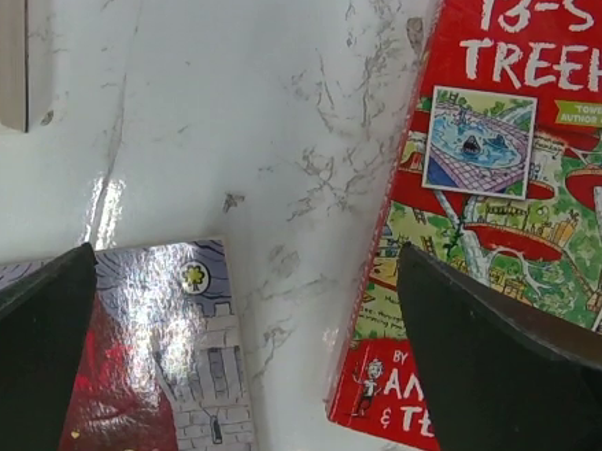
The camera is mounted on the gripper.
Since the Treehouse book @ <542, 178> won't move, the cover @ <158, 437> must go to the right in the image to meet it.
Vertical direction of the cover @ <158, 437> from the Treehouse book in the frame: down
